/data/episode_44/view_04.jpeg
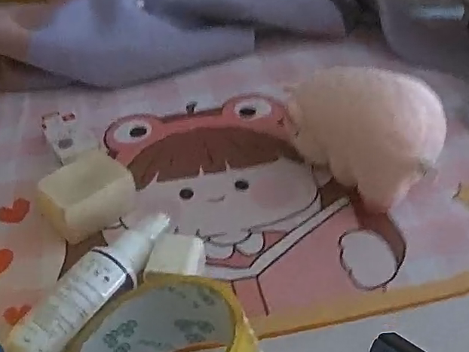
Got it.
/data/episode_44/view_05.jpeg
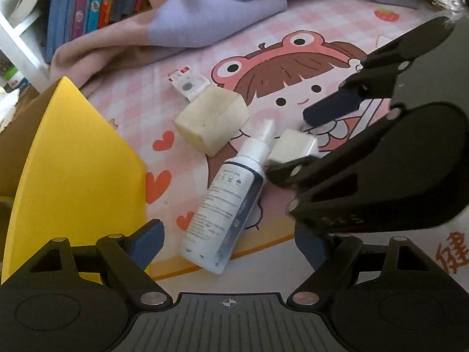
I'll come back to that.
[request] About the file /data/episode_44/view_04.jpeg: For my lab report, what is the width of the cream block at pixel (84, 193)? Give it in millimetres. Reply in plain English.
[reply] From the image, the width of the cream block at pixel (84, 193) is estimated at 58 mm.
